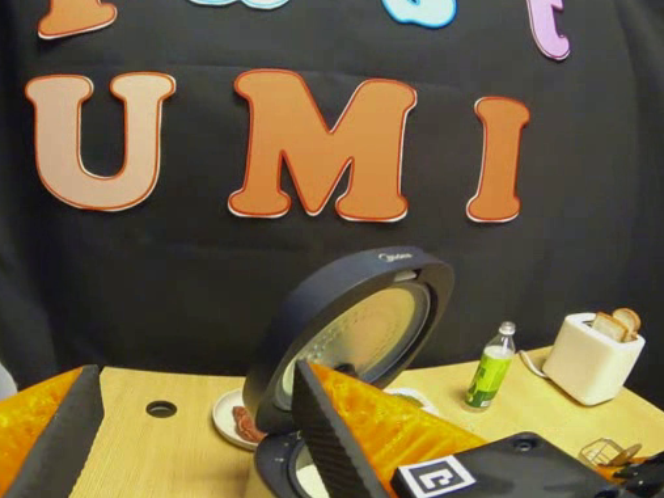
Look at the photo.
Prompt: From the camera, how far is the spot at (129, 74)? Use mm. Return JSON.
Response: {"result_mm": 661}

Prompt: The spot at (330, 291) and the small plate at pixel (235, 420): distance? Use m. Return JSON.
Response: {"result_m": 0.482}

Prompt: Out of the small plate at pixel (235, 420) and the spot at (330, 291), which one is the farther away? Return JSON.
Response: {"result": "small plate at pixel (235, 420)"}

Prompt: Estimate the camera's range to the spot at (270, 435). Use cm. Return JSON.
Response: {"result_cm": 44.7}

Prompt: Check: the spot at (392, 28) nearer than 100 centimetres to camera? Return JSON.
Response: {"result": true}

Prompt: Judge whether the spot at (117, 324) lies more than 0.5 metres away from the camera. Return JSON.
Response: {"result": true}

